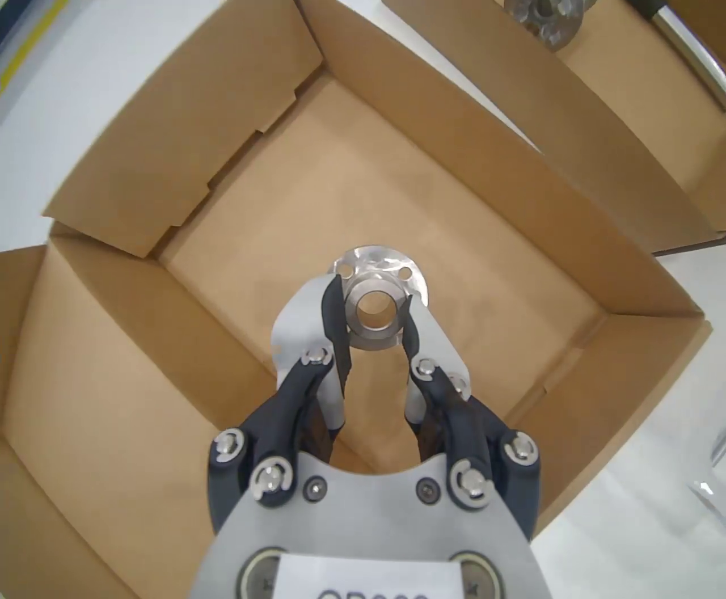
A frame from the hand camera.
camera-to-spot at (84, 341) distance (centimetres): 15
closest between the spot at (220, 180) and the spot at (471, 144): spot at (471, 144)
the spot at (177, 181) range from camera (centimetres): 18
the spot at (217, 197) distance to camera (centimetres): 21
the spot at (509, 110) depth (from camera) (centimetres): 19
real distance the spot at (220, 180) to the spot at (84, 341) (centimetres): 14
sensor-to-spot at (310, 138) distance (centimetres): 20
